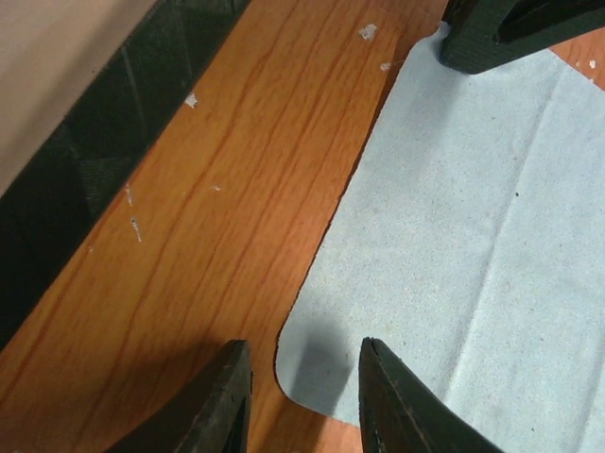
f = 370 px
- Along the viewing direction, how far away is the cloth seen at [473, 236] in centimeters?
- 11.5 cm
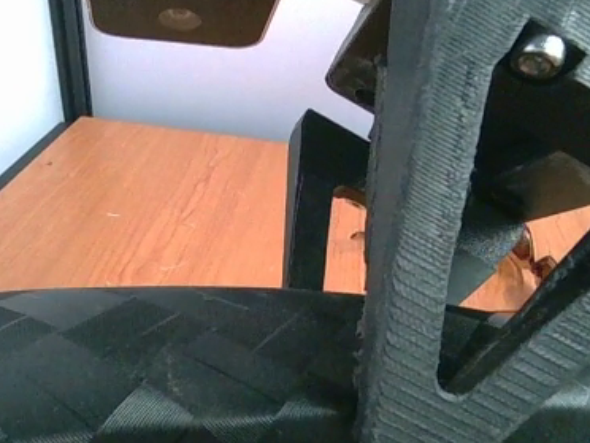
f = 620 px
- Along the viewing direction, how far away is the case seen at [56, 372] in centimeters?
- 9.4 cm
